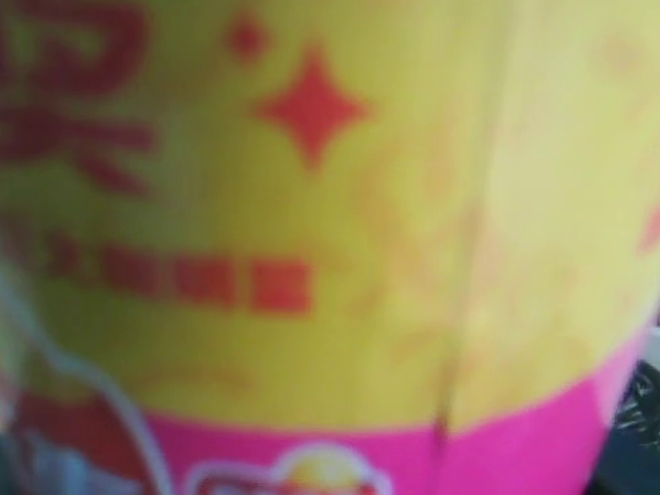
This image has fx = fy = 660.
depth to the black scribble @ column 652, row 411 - 21.1 cm
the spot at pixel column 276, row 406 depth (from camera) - 5.6 cm
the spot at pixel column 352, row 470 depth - 5.9 cm
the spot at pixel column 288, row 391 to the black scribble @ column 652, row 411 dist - 19.1 cm
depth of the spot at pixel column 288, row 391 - 5.6 cm
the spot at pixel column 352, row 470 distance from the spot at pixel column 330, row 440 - 0.4 cm
